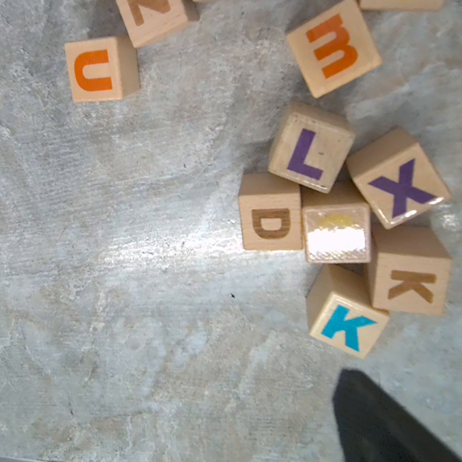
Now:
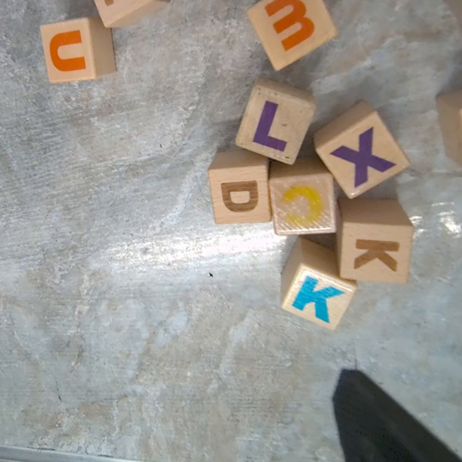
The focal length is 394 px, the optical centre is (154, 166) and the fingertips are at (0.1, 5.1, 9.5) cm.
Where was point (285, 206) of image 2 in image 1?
[318, 234]
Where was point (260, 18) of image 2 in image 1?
[300, 44]
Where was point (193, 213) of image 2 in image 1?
[216, 234]
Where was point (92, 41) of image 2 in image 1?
[120, 61]
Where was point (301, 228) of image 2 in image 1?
[334, 257]
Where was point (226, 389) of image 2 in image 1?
[244, 408]
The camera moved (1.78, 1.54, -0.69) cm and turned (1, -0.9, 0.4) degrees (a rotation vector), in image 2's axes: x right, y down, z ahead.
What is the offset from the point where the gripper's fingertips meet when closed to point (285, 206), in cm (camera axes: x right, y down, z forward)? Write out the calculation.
Same point in image 1: (318, 234)
Lens distortion: small
Corrected for the turn = (318, 234) rotated by (-1, 0.9, -0.4) degrees = (326, 240)
Parallax in x = 326 − 285 = 41 px
Pixels from centre = 326 − 154 = 172 px
Depth = (focal length × move right − pixels from centre × move ahead) ÷ parallax = (394 × 1.78 − 172 × (-0.69)) ÷ 41 = (701.32 − (-118.68)) ÷ 41 = 820 ÷ 41 = 20.0 cm
Right of the camera = (x − centre x) × depth ÷ focal length = (285 − 154) × 20.0 ÷ 394 = 6.6 cm
Down from the camera = (y − centre y) × depth ÷ focal length = (206 − 166) × 20.0 ÷ 394 = 2.0 cm
Offset = (right, down, depth) − fingertips = (6.6, 2.0, 20.0) − (0.1, 5.1, 9.5) = (6.5, -3.1, 10.5) cm
Is that point where the fingertips would close? no
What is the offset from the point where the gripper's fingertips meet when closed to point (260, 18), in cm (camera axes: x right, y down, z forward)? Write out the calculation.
Same point in image 1: (300, 44)
Lens distortion: small
Corrected for the turn = (300, 44) rotated by (-1, 0.9, -0.4) degrees = (305, 50)
Parallax in x = 305 − 260 = 45 px
Pixels from centre = 305 − 154 = 151 px
Depth = (focal length × move right − pixels from centre × move ahead) ÷ parallax = (394 × 1.78 − 151 × (-0.69)) ÷ 45 = (701.32 − (-104.19)) ÷ 45 = 805.51 ÷ 45 = 17.9 cm
Right of the camera ≈ 4.8 cm
Down from the camera ≈ -6.3 cm
Offset = (right, down, depth) − fingertips = (4.8, -6.3, 17.9) − (0.1, 5.1, 9.5) = (4.7, -11.4, 8.4) cm
Is that point where the fingertips would close? no
